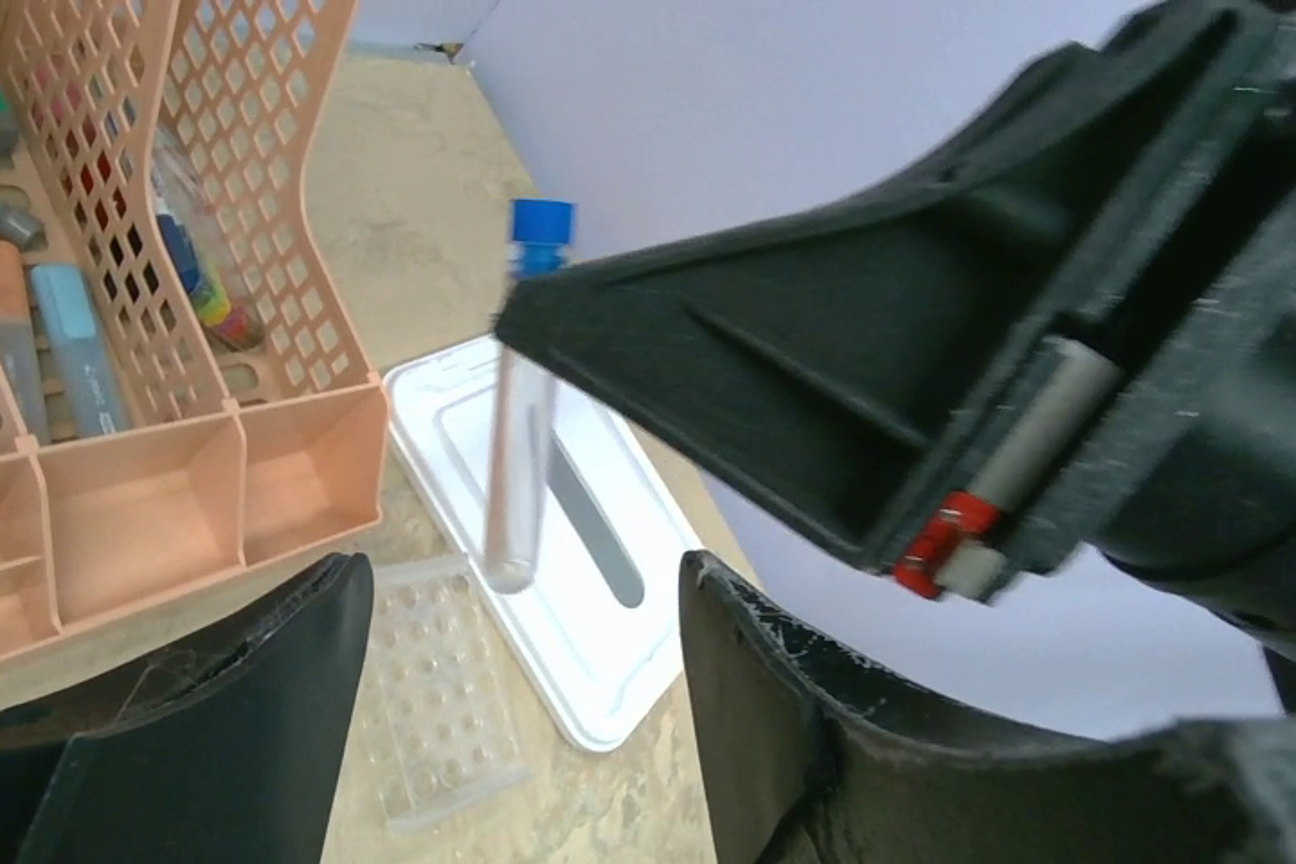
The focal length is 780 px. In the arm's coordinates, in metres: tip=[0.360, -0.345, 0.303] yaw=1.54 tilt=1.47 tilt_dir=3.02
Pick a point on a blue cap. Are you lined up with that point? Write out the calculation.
Blue cap: at (542, 216)
Going straight down, the gripper lands at: (117, 787)
Gap right in the picture ≈ -0.023 m, ignoring height (the point only appears right of the landing spot because of the viewpoint)
Gap up in the picture ≈ 0.055 m
Picture right, in the arm's axes = (cos(yaw), sin(yaw)) = (cos(1.54), sin(1.54)) = (0.031, 1.000)
Picture up, in the arm's axes = (-sin(yaw), cos(yaw)) = (-1.000, 0.031)
Move = gap right × picture right + gap up × picture up = -0.023 × (0.031, 1.000) + 0.055 × (-1.000, 0.031) = (-0.056, -0.021) m
Goal = tip + move = (0.360, -0.345) + (-0.056, -0.021) = (0.304, -0.366) m
Distance to move = √((-0.056)² + (-0.021)²) = 0.060 m
Lined up (within 0.02 m)? 0.060 ≥ 0.02, so no
